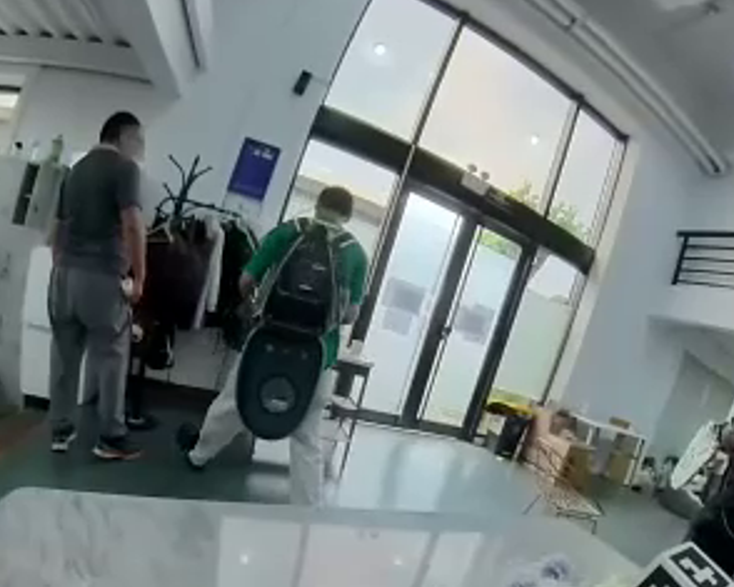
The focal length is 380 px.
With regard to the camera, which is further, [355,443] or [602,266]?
[602,266]

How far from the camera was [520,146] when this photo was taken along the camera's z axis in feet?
13.030

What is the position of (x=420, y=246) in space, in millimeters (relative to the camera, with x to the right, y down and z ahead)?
(512, -472, 3755)

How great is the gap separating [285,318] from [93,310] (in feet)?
3.352

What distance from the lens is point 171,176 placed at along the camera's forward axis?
293.1cm

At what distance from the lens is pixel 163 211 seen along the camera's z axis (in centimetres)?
260.9

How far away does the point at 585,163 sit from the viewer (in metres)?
4.202

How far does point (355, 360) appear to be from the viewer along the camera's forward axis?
8.189 feet

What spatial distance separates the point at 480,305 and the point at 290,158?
2.293 meters

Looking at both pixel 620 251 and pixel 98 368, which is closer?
pixel 98 368

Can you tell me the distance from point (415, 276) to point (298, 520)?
130.19 inches

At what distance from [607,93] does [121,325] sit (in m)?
5.173

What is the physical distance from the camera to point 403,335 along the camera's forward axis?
3.723m

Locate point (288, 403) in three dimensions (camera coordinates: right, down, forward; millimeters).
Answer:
(-366, 480, 1663)

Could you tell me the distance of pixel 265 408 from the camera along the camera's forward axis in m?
1.653

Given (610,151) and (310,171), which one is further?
(610,151)

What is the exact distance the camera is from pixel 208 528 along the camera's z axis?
1.522 feet

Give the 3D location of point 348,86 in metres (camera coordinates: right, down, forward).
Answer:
(-0.209, -1.917, 3.519)

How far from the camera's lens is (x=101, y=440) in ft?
6.046

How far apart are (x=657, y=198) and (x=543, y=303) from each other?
2.221 m

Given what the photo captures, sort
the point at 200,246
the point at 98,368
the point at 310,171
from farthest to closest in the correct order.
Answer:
the point at 310,171 > the point at 200,246 > the point at 98,368

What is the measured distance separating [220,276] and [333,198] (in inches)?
52.39

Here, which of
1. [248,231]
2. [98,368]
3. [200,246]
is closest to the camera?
[98,368]
